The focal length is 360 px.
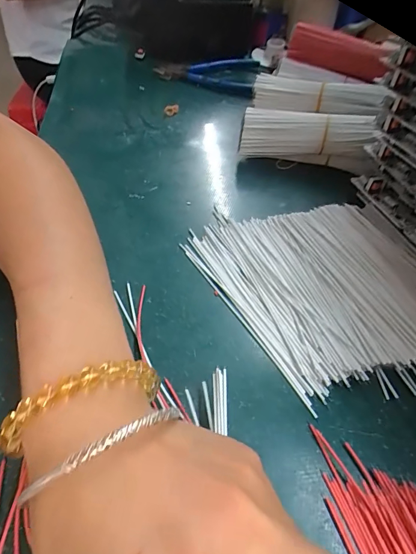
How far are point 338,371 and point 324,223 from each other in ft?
0.393

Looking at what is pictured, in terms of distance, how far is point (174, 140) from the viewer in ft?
1.269

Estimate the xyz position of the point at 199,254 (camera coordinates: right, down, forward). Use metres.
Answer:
(-0.006, -0.017, 0.273)

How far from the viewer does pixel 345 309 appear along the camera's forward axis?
0.229 metres

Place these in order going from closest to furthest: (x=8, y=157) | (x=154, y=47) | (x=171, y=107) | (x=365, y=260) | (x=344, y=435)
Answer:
(x=344, y=435)
(x=8, y=157)
(x=365, y=260)
(x=171, y=107)
(x=154, y=47)

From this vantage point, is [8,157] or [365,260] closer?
[8,157]

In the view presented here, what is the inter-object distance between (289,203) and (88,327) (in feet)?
0.678

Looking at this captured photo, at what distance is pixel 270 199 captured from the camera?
320mm

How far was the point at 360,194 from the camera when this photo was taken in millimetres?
306

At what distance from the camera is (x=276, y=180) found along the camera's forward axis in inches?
13.31

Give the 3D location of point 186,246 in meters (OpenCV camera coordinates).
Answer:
(-0.017, -0.023, 0.276)

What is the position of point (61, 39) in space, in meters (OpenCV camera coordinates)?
(-0.390, -0.633, 0.972)

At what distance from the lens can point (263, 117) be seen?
1.084 feet

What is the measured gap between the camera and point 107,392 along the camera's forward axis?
145 millimetres

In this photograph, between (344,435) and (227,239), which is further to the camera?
(227,239)

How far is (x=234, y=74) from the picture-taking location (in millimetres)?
447

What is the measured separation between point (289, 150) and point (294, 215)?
0.264ft

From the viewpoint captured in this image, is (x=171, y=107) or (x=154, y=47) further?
(x=154, y=47)

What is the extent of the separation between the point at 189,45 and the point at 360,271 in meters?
0.513

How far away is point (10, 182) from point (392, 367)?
9.77 inches

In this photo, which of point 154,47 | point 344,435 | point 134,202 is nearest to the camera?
point 344,435

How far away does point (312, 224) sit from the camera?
0.919 ft

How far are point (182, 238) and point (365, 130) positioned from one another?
6.95 inches
